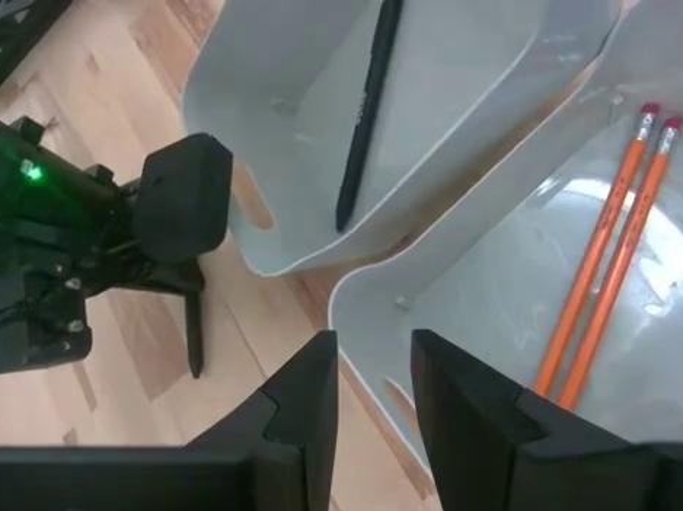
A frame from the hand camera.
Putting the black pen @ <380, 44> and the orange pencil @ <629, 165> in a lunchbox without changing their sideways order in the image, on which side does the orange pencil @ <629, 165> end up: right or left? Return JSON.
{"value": "right"}

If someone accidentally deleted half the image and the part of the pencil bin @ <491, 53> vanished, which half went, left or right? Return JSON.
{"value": "right"}

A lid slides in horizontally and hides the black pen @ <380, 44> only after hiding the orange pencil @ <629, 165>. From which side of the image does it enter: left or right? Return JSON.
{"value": "right"}

